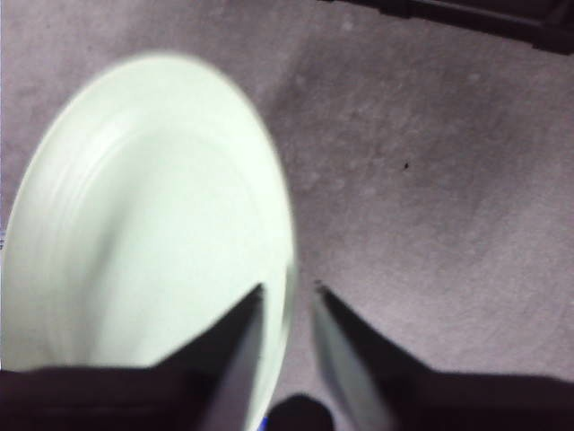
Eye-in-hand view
Has the spot at x=277, y=73 got more than 60 centimetres of space between it and the camera? Yes or no?

No

Estimate depth: the spot at x=192, y=375.

6.5 centimetres or so.

Which is nearer in depth, the spot at x=452, y=233 or the spot at x=272, y=312?

Should be the spot at x=272, y=312.

What is the depth value of the spot at x=150, y=214?

Maybe 18.8 centimetres.

Distance, the spot at x=237, y=296 to the spot at x=192, y=375?

It comes to 9.7 centimetres.

Let me know the depth of the spot at x=237, y=296.

16.2 centimetres.

